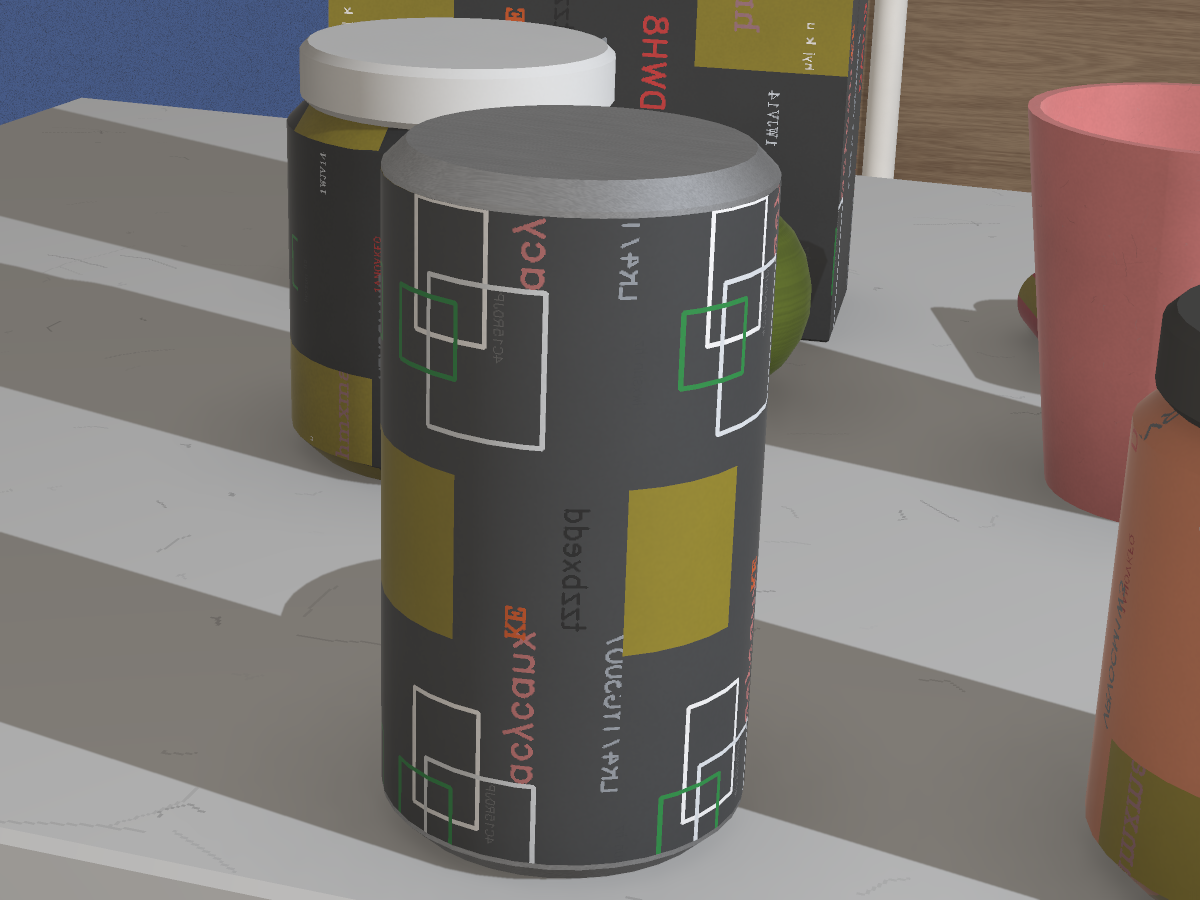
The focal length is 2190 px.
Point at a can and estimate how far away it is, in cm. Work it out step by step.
Pixel: (571, 479)
Edge pixels: (580, 105), (580, 877)
Apparent size = 877 − 105 = 772 px
Physical size ≈ 13.3 cm
Distance = focal length × physical size / apparent size = 2190 × 13.3 / 772 = 37.7 cm
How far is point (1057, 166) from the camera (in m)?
0.520
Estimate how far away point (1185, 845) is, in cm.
36.0
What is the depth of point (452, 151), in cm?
35.0
